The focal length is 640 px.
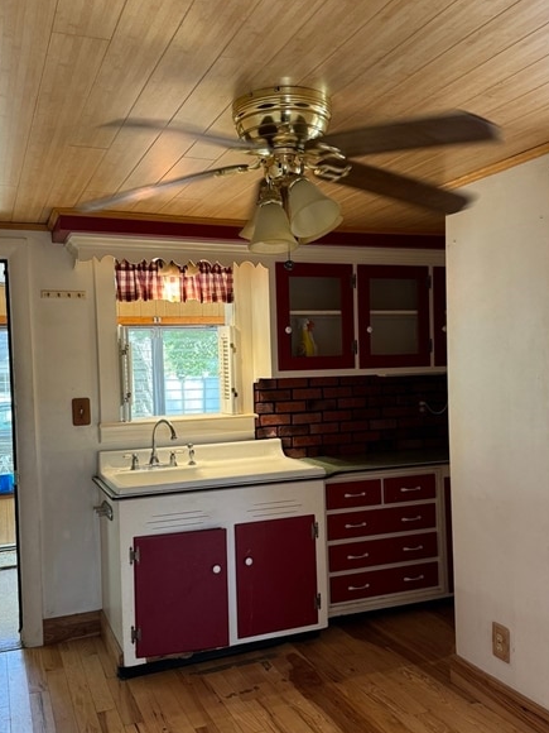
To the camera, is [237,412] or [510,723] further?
[237,412]

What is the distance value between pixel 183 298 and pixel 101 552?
145 centimetres

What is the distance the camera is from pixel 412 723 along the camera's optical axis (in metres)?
2.46

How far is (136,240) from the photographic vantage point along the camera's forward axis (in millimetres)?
3128

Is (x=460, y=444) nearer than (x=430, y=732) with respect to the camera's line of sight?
No

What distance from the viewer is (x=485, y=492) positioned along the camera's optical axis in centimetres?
268

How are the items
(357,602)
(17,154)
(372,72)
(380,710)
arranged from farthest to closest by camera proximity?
(357,602) → (380,710) → (17,154) → (372,72)

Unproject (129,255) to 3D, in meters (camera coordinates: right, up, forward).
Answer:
(-0.71, 0.54, 3.16)

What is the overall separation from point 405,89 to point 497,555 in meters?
1.82

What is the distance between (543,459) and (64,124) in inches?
77.5

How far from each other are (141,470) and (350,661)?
1.37 meters

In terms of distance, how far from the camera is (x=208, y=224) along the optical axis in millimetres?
3202

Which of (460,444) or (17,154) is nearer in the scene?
(17,154)

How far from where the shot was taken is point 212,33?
4.62 feet

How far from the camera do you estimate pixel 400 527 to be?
3.53 m

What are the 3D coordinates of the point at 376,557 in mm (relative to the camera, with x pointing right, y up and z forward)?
(556, -1042, 3469)

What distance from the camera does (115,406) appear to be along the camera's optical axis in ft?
11.3

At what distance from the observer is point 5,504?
513cm

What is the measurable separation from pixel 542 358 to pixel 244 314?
188 centimetres

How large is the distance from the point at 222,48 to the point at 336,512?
246 cm

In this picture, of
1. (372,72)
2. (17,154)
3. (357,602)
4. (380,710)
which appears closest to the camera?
(372,72)

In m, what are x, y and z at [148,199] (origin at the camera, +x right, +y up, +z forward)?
(-0.54, 0.71, 2.77)

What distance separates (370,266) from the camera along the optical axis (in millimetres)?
3793
